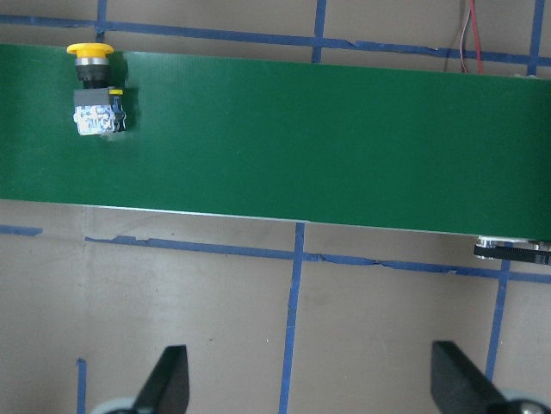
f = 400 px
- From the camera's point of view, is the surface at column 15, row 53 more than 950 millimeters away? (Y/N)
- N
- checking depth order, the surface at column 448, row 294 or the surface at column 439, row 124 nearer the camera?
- the surface at column 439, row 124
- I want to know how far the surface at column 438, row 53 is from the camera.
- 439 millimeters
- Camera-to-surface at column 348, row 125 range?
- 382 millimeters
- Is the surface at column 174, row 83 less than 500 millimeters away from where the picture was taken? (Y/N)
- Y
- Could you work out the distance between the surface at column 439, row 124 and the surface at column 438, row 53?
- 111 millimeters
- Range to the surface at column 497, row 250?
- 414 millimeters
